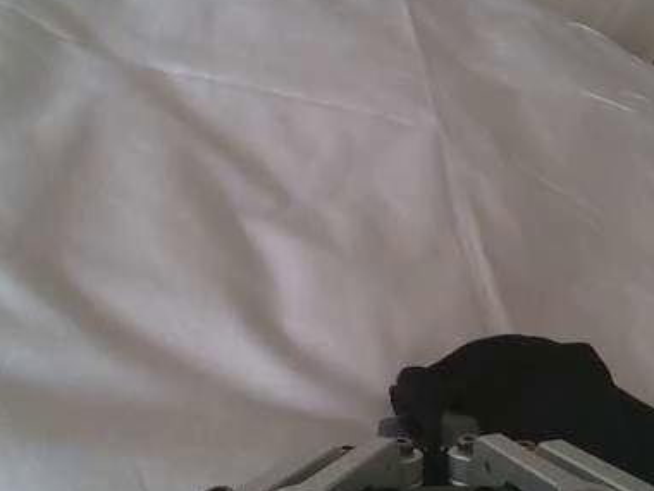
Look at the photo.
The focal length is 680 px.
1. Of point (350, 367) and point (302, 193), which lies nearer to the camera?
Comparing how far point (350, 367) and point (302, 193) are from the camera, the nearer is point (350, 367).
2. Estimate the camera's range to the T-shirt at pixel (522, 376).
The distance from the camera to the T-shirt at pixel (522, 376) is 238 millimeters.
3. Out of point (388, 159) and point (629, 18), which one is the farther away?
Depth comparison of point (388, 159) and point (629, 18): the farther is point (629, 18).
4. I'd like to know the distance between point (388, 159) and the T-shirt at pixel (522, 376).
A straight line from point (388, 159) to the T-shirt at pixel (522, 376) would be 169 millimeters long.
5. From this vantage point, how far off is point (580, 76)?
From the viewpoint of this photo, point (580, 76) is 731 millimeters away.
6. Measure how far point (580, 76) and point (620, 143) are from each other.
Measured in 3D, the distance from point (580, 76) to point (620, 143) is 164 millimeters.
